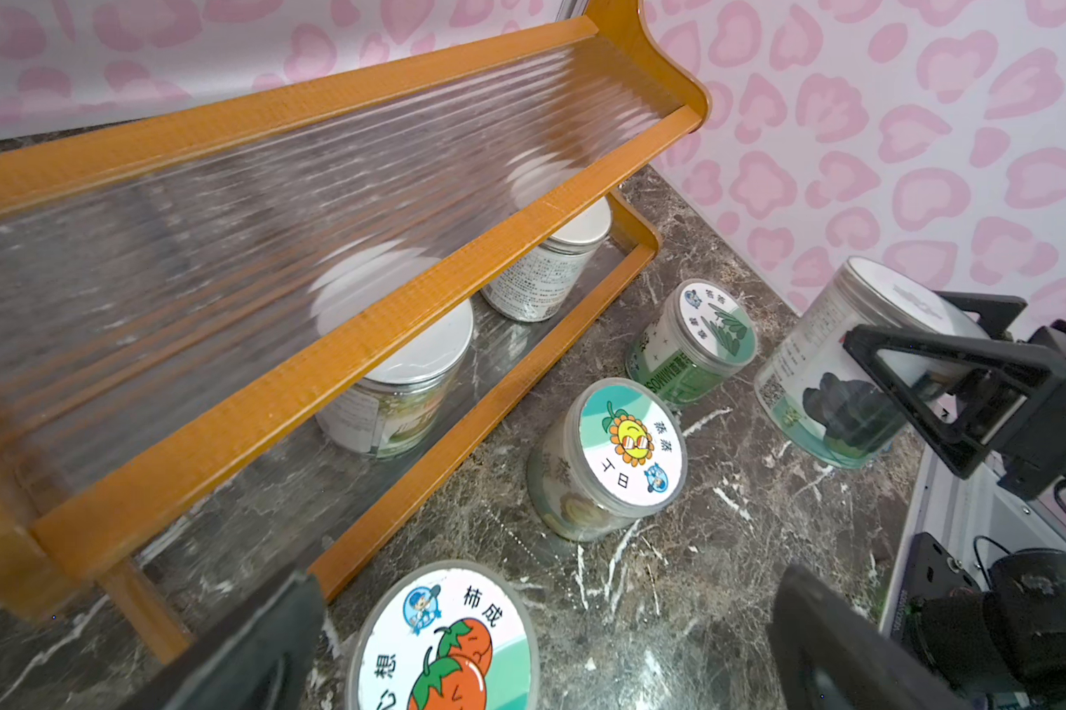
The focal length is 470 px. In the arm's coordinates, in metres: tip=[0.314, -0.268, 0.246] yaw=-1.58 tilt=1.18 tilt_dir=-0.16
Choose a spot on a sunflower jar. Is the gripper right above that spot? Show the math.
Sunflower jar: pixel (606, 461)
Going straight down, the gripper lands at: (425, 665)
Offset right in the image ≈ 0.093 m
Offset up in the image ≈ 0.099 m
Image right, in the arm's axes = (cos(yaw), sin(yaw)) = (cos(-1.58), sin(-1.58)) = (-0.009, -1.000)
Image up, in the arm's axes = (-sin(yaw), cos(yaw)) = (1.000, -0.009)
Move = offset right * image right + offset up * image up = 0.093 * (-0.009, -1.000) + 0.099 * (1.000, -0.009) = (0.098, -0.094) m
Target = tip + move = (0.314, -0.268) + (0.098, -0.094) = (0.412, -0.362) m
Length of the move = sqrt(0.098^2 + (-0.094)^2) = 0.136 m
Lined up (within 0.02 m)? 0.136 >= 0.02, so no
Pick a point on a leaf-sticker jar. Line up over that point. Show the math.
Leaf-sticker jar: pixel (700, 342)
Going straight down, the gripper lands at: (425, 665)
Offset right in the image ≈ 0.184 m
Offset up in the image ≈ 0.205 m
Image right, in the arm's axes = (cos(yaw), sin(yaw)) = (cos(-1.58), sin(-1.58)) = (-0.009, -1.000)
Image up, in the arm's axes = (-sin(yaw), cos(yaw)) = (1.000, -0.009)
Move = offset right * image right + offset up * image up = 0.184 * (-0.009, -1.000) + 0.205 * (1.000, -0.009) = (0.203, -0.186) m
Target = tip + move = (0.314, -0.268) + (0.203, -0.186) = (0.517, -0.454) m
Length of the move = sqrt(0.203^2 + (-0.186)^2) = 0.275 m
Lined up to begin with (within 0.02 m)? 0.275 >= 0.02, so no
